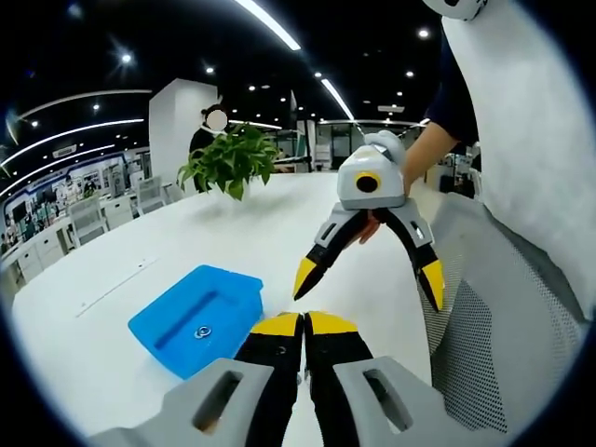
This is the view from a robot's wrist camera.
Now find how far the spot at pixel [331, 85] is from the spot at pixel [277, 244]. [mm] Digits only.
4595
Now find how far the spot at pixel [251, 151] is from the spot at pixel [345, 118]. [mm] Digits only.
5499
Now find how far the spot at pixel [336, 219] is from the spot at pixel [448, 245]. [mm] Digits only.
240
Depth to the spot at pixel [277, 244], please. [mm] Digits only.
461
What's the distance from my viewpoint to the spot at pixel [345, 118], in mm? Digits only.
5106
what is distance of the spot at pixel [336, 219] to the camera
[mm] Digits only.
238
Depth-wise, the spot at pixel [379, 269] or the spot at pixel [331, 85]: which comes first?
spot at pixel [379, 269]
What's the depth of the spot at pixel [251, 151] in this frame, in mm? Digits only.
632
